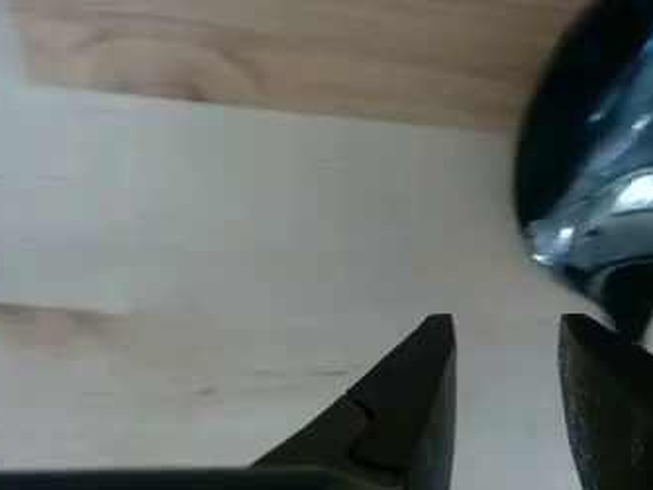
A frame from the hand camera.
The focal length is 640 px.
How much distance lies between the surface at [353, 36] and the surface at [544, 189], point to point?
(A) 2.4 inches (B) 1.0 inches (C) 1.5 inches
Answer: (C) 1.5 inches
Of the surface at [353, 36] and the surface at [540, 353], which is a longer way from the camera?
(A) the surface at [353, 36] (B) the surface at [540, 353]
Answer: (B) the surface at [540, 353]
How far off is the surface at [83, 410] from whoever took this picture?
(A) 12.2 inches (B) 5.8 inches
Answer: (B) 5.8 inches
